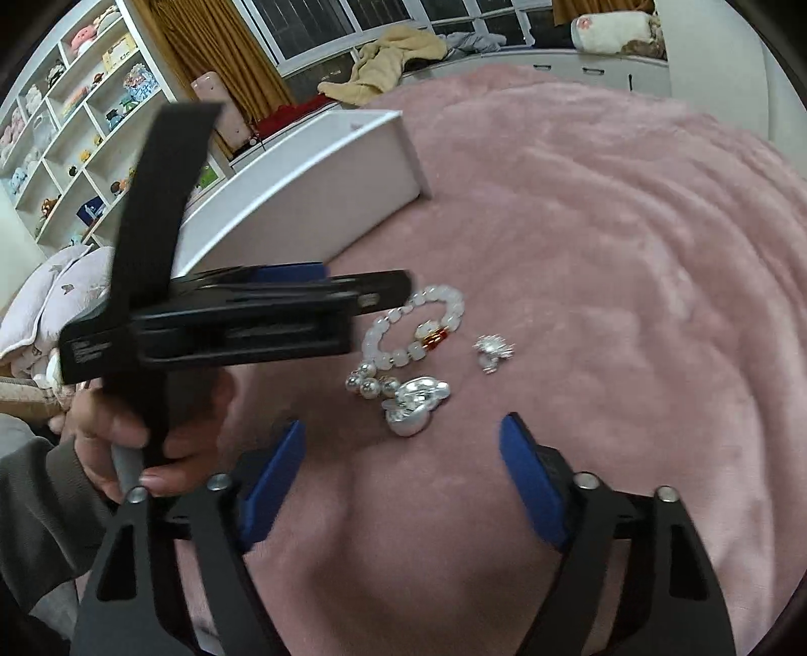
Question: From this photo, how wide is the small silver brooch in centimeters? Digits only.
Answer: 1.9

